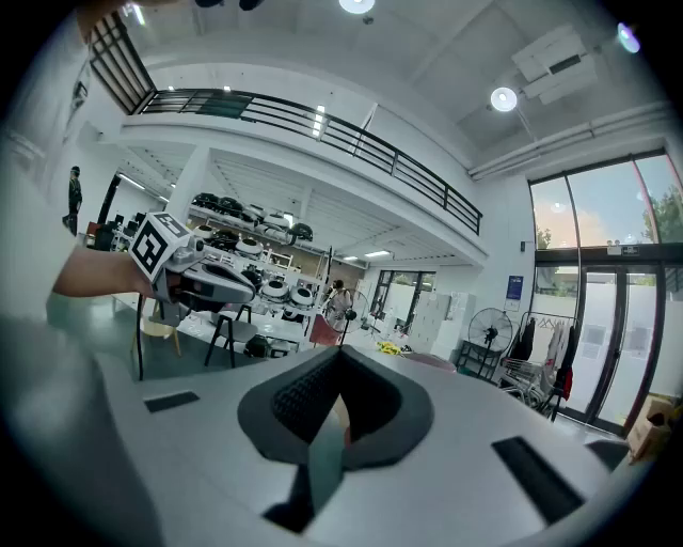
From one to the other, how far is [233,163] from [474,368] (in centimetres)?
598.0

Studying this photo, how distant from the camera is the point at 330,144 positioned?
2069 mm

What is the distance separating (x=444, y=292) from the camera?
12.619 feet

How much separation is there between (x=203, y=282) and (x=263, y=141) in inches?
92.78

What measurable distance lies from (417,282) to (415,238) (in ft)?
6.87

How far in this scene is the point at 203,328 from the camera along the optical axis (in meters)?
1.90

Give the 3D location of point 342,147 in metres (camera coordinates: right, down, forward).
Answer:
(-0.007, -1.842, 2.114)

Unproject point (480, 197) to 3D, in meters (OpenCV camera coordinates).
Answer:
(3.637, -1.904, 3.271)

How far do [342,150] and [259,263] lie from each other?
2019mm

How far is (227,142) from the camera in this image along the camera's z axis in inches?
58.97

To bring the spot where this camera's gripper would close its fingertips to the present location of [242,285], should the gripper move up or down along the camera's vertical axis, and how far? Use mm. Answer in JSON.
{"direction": "up", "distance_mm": 27}

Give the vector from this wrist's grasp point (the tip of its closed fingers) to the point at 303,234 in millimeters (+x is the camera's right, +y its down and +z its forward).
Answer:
(-472, -484, 1828)

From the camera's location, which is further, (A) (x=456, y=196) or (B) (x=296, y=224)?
(A) (x=456, y=196)

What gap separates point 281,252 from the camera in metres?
6.69

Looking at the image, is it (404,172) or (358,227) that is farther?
(358,227)

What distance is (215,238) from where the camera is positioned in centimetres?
172.4

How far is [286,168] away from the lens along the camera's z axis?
177.8cm

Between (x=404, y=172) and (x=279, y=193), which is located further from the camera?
(x=279, y=193)

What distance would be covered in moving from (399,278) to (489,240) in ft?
11.67

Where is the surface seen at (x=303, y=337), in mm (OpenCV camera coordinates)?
(-521, 906, 2040)

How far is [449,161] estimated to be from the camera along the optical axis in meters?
3.08

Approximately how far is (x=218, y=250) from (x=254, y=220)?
583mm

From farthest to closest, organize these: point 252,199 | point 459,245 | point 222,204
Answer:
1. point 252,199
2. point 459,245
3. point 222,204

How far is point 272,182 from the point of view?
2694 millimetres

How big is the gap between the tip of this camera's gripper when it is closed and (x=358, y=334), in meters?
5.42

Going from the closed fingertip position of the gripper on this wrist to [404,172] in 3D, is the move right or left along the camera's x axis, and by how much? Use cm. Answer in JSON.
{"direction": "right", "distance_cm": 112.0}

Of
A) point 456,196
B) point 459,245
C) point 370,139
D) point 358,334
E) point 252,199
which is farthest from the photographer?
point 358,334
